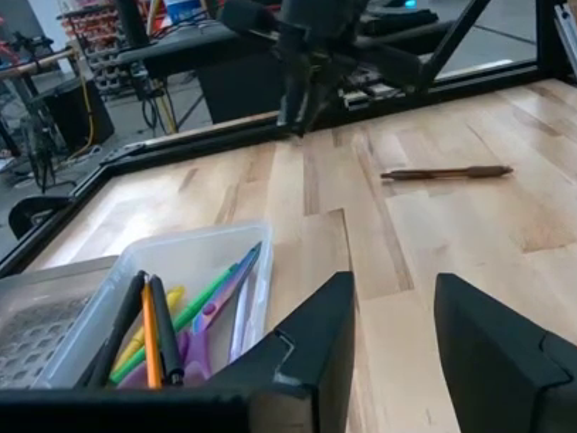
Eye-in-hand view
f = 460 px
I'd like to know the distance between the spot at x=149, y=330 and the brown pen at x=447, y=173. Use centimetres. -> 33.1 cm
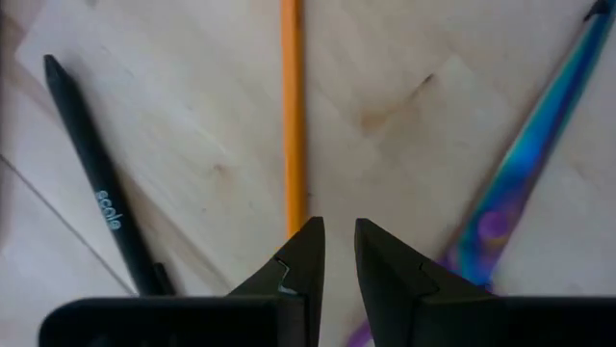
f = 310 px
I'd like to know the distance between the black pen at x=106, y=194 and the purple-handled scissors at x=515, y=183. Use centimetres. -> 16.7 cm
